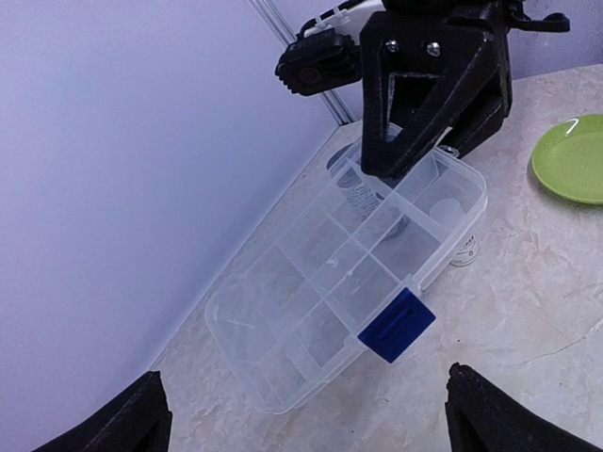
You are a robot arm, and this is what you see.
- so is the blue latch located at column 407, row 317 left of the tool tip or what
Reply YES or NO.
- NO
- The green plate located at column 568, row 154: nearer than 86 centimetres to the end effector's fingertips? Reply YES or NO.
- YES
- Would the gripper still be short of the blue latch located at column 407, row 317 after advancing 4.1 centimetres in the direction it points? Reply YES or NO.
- NO
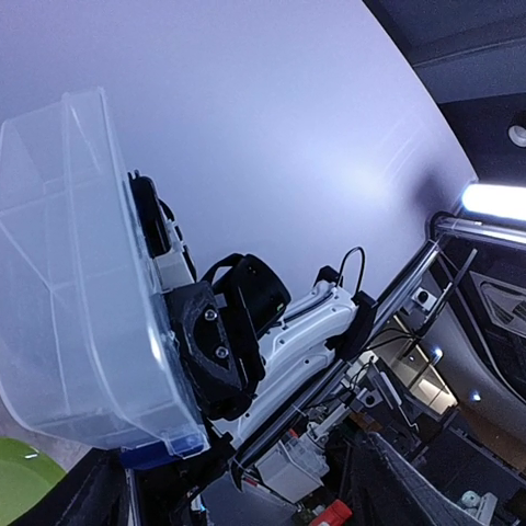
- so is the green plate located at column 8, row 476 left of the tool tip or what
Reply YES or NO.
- YES
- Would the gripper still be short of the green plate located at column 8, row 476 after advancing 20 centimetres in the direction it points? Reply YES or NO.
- NO
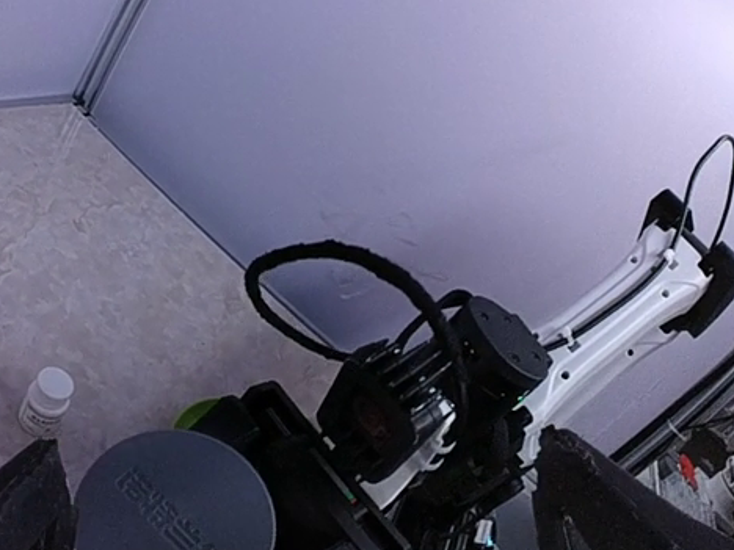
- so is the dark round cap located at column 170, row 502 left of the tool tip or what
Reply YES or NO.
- YES
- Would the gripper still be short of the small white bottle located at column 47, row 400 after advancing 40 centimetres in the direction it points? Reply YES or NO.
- NO
